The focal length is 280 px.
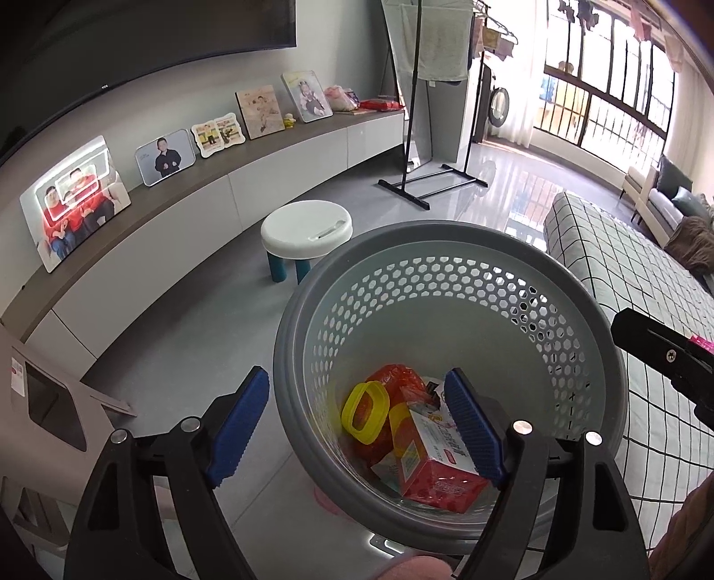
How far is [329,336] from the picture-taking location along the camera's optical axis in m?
0.227

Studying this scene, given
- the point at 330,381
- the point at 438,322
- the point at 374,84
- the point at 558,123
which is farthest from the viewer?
the point at 558,123

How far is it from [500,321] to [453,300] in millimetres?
61

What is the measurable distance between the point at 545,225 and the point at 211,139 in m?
0.905

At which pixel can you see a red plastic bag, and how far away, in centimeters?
(395, 379), 33.2 centimeters

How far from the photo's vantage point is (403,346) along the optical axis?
0.330m

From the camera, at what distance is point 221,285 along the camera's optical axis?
828mm

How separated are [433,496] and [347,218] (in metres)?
0.690

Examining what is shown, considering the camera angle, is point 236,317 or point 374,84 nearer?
point 236,317

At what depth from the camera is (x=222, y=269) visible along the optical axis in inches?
34.62

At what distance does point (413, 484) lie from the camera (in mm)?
141

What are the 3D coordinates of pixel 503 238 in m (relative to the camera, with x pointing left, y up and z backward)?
(-0.140, 0.058, -0.233)

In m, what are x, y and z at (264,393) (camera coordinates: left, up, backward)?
(0.038, -0.039, -0.104)

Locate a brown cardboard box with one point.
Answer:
(49, 411)

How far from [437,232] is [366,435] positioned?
0.215m

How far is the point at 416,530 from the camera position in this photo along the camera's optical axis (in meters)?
0.085

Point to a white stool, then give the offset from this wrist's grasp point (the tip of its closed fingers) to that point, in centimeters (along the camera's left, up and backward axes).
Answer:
(307, 230), offset (13.0, 21.2, -55.7)

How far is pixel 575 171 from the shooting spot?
84.38 inches

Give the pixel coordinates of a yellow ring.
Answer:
(364, 413)

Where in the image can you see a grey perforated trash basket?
(451, 250)

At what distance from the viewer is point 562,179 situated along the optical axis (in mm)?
1886

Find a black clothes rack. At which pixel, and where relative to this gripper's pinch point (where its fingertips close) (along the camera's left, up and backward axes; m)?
(424, 179), offset (-0.383, 0.718, -1.297)

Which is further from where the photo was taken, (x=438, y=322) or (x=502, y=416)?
(x=438, y=322)
